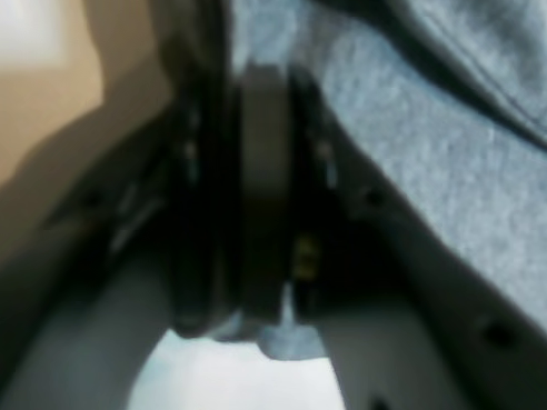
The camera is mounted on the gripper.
(1) I want the one farther from the camera, the point at (410, 42) or the point at (19, 333).
Solution: The point at (410, 42)
(2) Does the point at (96, 121) lie farther from the camera than the point at (327, 397)? Yes or no?
Solution: No
(3) Camera-to-point at (214, 135) range? [centimetres]
Solution: 10.0 centimeters
(4) Which one is farther, camera-wise: the point at (424, 11) or the point at (210, 60)?
Solution: The point at (424, 11)
(5) I need the actual distance from the point at (327, 397) to the point at (424, 11), not the on-screen one. [centimetres]
Solution: 8.6 centimeters
(6) Any idea how far the point at (214, 135) is from the point at (210, 60)? [centimetres]
Solution: 1.6 centimeters
